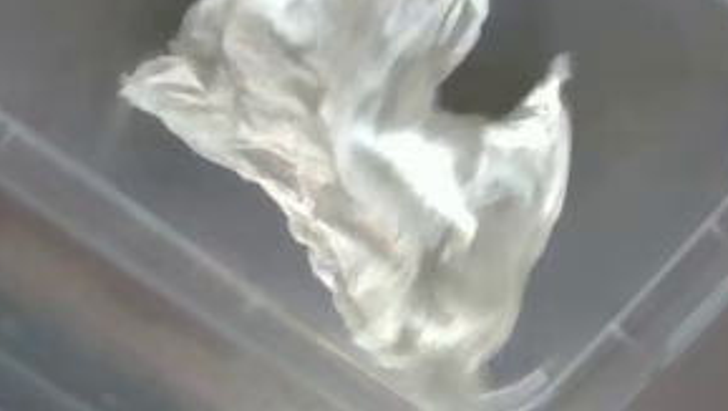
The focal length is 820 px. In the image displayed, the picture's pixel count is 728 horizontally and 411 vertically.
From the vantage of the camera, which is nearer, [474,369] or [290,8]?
[290,8]

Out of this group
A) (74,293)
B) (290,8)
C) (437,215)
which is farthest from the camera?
(74,293)

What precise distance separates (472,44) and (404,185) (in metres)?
0.049

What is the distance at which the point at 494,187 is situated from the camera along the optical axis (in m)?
0.232

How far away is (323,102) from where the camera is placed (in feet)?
0.690

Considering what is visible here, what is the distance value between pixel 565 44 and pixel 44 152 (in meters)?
0.156

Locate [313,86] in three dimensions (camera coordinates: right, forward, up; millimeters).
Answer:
(-13, 209, 31)

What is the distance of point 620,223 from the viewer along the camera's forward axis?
0.264 metres

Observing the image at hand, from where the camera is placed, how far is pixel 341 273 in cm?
23.9

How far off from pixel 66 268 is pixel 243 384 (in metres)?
0.067

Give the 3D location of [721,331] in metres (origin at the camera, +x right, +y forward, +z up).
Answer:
(0.125, 0.284, -0.044)

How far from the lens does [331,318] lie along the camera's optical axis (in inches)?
10.42

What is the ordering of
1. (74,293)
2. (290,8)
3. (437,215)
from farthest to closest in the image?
(74,293) → (437,215) → (290,8)

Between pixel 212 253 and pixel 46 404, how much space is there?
0.243 ft

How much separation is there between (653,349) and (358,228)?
122mm

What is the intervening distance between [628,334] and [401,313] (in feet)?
0.285

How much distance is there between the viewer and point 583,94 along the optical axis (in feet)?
0.808

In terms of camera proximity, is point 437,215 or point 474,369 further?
point 474,369

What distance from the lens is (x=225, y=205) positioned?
0.816 feet

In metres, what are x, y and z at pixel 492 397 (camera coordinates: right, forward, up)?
(0.044, 0.282, -0.064)

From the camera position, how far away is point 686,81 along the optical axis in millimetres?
248

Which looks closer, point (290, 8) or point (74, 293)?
point (290, 8)

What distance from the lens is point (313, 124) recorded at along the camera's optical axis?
8.41 inches
